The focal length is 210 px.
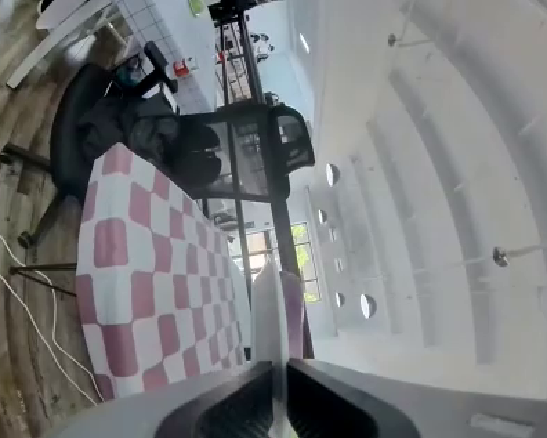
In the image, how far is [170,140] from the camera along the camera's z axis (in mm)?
744

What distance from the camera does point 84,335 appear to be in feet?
0.88

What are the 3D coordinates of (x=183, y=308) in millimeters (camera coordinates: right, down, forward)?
(-233, 222, 470)

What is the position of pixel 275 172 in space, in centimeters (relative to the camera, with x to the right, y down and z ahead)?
(1.0, -21.7, 97.3)

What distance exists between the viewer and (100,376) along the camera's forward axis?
0.801ft

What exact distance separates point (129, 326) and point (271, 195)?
0.77m

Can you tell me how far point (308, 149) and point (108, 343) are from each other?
1.01 m

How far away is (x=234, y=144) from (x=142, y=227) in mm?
696

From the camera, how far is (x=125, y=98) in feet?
2.37

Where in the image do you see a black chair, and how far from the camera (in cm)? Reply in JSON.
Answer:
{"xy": [239, 141], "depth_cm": 99.7}

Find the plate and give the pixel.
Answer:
(270, 314)

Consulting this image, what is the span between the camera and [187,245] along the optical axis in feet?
1.92

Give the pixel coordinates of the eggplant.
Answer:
(296,310)

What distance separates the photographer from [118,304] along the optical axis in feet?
0.95

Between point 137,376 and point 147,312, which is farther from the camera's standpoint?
point 147,312

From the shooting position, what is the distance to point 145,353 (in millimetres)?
299

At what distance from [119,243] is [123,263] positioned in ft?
0.12

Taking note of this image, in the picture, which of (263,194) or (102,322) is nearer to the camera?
(102,322)

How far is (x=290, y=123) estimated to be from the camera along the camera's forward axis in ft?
3.32

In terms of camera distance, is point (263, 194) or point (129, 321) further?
point (263, 194)
